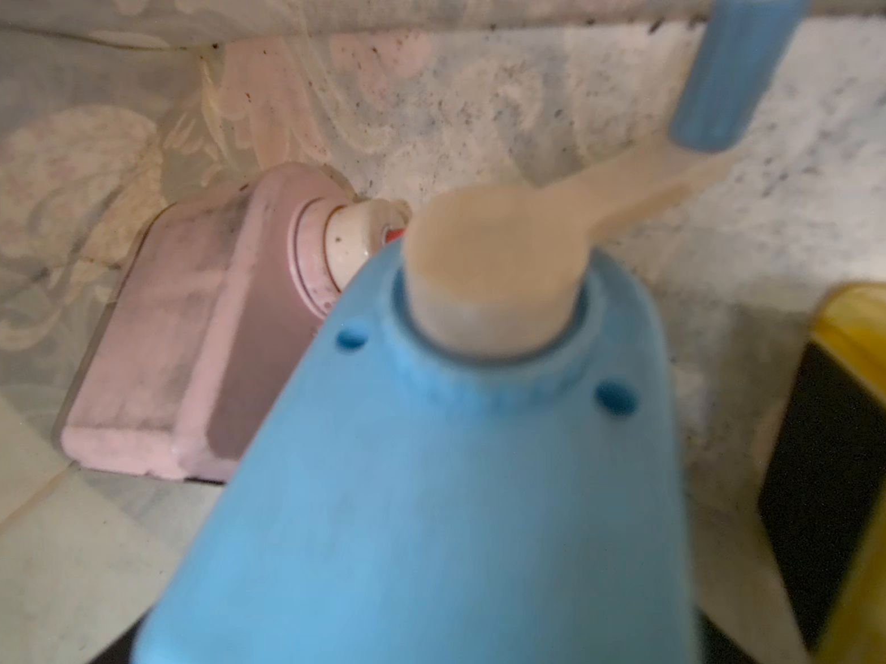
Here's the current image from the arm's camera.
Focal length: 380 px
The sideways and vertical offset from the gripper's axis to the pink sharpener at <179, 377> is 5.5 centimetres left and 3.8 centimetres up.
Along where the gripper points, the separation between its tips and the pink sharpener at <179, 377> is 1.0 centimetres.
